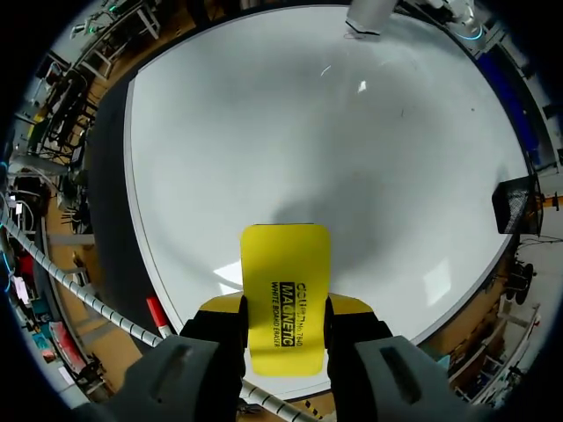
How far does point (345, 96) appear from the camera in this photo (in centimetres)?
16.7

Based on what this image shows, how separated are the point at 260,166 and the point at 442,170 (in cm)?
21.1

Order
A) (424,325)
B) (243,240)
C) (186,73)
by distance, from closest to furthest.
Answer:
(243,240), (424,325), (186,73)

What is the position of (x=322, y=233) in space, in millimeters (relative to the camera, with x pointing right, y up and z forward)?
(19, -9, 95)

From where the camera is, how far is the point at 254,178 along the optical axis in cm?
16.4

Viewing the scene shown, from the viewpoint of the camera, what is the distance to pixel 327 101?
167mm

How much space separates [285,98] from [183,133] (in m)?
0.12

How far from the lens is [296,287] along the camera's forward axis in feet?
0.30

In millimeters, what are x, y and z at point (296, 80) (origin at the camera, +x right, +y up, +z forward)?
(12, 153, 170)

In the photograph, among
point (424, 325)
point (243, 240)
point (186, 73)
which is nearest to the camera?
point (243, 240)

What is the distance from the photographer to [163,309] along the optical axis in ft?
0.53

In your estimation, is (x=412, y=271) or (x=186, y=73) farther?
(x=186, y=73)

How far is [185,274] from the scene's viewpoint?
0.16 m

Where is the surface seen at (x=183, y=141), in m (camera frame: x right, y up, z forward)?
(-0.113, 0.081, 0.170)

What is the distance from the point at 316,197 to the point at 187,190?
0.409ft

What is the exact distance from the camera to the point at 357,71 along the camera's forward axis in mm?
168

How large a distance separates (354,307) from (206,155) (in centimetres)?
17.9

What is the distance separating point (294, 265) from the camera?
92 mm

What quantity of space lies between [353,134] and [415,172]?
8.0cm

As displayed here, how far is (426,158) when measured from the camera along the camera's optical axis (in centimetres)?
15.9

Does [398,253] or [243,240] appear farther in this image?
[398,253]

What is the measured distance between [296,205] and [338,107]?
0.375 ft
